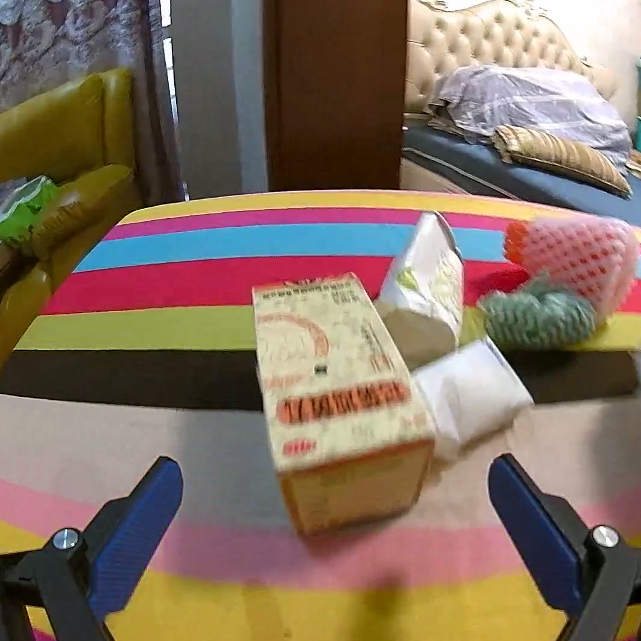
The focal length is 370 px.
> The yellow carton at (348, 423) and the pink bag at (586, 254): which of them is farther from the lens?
The pink bag lies farther out.
